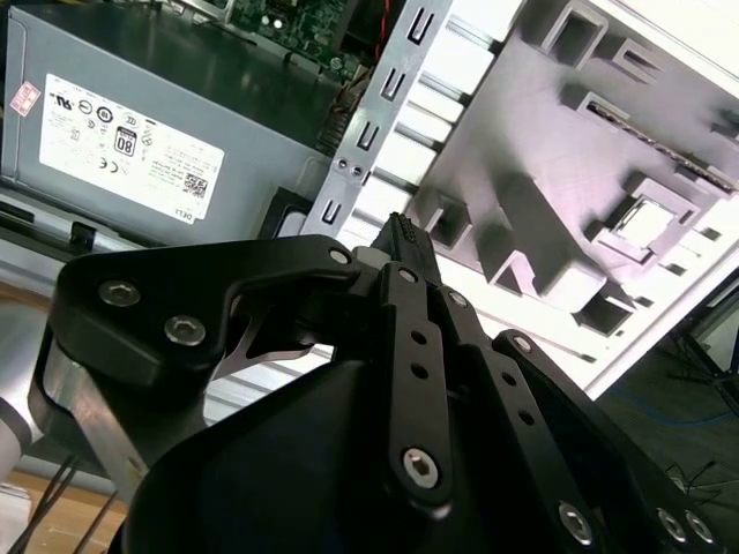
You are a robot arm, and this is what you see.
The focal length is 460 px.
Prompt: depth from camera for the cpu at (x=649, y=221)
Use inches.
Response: 14.3 inches

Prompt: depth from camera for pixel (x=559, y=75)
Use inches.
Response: 12.7 inches

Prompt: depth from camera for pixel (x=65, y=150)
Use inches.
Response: 8.1 inches

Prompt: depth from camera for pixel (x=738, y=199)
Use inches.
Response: 14.6 inches

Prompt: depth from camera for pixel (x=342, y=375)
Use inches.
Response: 3.4 inches

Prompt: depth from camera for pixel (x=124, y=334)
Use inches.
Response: 2.8 inches

